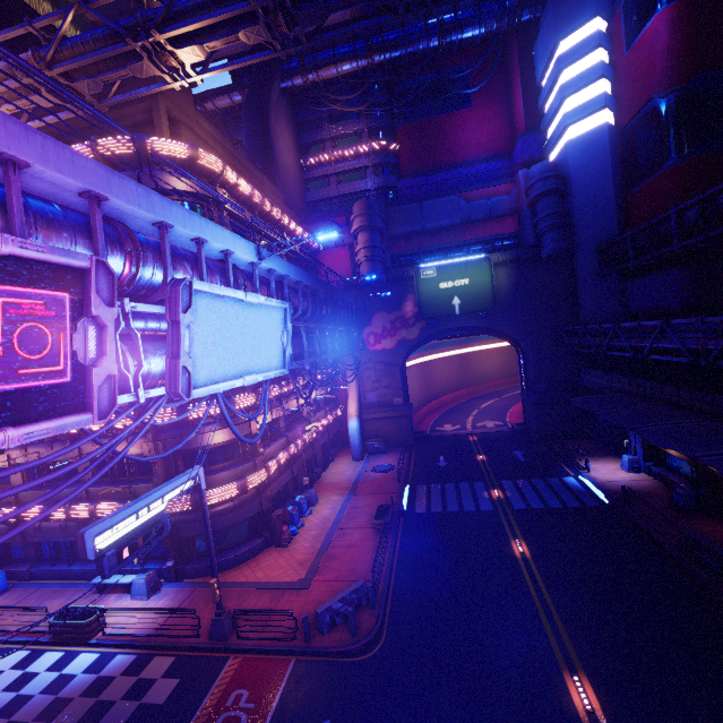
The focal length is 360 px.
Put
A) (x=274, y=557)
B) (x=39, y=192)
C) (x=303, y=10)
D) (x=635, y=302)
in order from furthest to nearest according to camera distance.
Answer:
(x=635, y=302) → (x=274, y=557) → (x=303, y=10) → (x=39, y=192)

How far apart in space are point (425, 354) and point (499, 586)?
136ft

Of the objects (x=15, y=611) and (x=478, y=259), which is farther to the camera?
(x=478, y=259)

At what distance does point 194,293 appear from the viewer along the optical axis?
953cm

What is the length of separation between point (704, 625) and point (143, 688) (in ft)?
67.6

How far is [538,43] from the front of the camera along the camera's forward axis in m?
37.0

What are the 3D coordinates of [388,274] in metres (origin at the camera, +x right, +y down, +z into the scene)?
(2.84, -9.03, 37.57)

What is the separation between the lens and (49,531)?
21066mm

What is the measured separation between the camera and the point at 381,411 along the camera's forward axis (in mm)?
38674

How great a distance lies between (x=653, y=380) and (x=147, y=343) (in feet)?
91.5

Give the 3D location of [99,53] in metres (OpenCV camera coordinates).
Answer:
(-10.08, -11.82, 13.96)

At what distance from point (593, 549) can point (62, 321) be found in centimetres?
2276

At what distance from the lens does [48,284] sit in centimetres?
590

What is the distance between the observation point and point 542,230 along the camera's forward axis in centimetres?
3196

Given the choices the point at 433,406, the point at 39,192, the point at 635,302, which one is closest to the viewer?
the point at 39,192

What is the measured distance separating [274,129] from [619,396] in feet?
138

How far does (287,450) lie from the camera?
25374 millimetres

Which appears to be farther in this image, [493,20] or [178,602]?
[493,20]

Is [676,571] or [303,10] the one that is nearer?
[303,10]

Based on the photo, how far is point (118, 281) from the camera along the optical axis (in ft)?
27.3

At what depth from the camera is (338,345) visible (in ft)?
93.8

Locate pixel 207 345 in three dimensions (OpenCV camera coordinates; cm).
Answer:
(-434, -45, 1024)

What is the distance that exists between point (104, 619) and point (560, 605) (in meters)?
20.1
